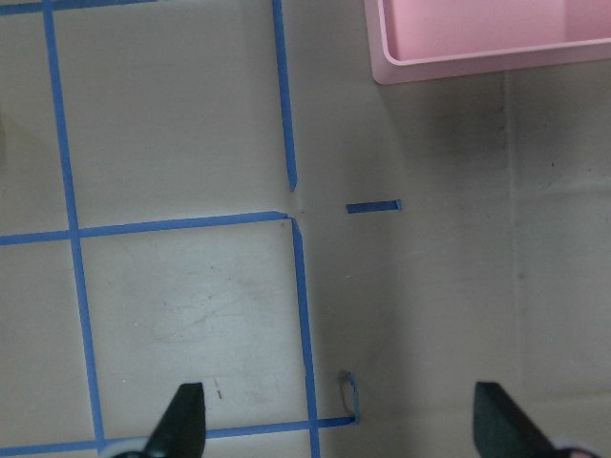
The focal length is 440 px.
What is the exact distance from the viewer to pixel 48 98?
0.469m

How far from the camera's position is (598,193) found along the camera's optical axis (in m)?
0.491

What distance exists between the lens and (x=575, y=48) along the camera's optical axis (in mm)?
403

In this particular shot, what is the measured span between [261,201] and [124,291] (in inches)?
7.10

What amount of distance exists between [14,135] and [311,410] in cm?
44.4

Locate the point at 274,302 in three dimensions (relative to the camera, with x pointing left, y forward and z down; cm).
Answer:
(3.9, 49.2, 8.3)

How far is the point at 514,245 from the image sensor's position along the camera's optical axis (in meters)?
0.493

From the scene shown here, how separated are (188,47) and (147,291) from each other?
0.268 metres

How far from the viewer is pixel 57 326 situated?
0.487 meters

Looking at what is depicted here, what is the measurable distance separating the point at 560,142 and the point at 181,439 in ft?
1.651

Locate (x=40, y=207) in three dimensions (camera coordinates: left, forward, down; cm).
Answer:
(29.1, 47.7, -2.2)

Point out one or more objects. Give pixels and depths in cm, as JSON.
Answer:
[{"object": "box", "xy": [477, 66], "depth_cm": 41.9}]

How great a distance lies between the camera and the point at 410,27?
46.8 cm

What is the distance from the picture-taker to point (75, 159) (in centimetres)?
47.5

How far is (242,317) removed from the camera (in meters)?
0.492
